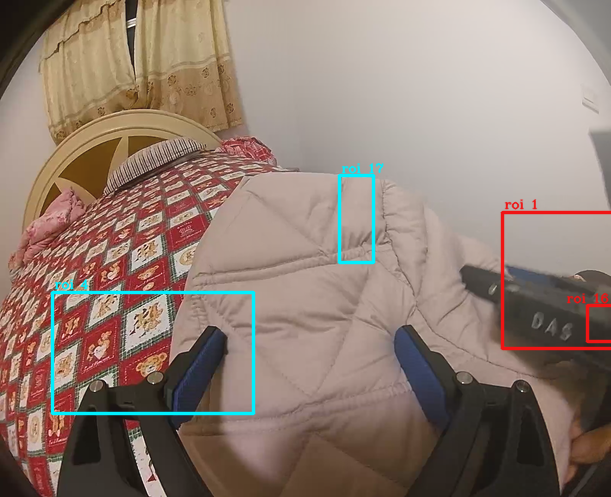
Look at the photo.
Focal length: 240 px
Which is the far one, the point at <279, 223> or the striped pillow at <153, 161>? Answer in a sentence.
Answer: I think the striped pillow at <153, 161>.
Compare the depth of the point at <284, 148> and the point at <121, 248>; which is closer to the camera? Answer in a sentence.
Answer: The point at <121, 248> is the nearer one.
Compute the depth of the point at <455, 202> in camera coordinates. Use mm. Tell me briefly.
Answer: About 945 millimeters from the camera.
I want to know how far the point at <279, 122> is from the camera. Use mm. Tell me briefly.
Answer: Roughly 1577 millimeters.
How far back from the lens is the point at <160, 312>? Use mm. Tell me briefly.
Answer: Around 259 millimeters.
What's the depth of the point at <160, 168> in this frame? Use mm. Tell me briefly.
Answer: Approximately 1000 millimeters.
